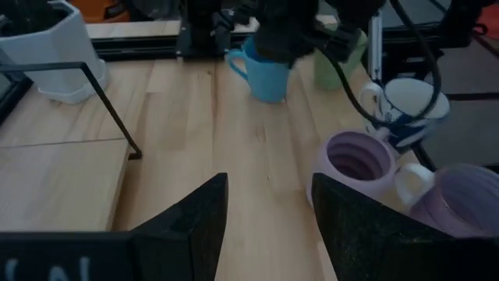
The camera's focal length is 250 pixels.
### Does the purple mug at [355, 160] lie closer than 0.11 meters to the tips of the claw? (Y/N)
N.

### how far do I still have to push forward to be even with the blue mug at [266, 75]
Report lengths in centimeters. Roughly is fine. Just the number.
35

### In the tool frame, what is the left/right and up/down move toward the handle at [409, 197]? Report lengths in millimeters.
right by 202, down by 128

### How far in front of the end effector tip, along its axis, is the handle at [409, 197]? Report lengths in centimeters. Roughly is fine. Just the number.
19

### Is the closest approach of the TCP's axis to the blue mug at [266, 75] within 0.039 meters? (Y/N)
Y.

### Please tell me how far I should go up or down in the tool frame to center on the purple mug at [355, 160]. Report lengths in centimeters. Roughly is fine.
down by 8

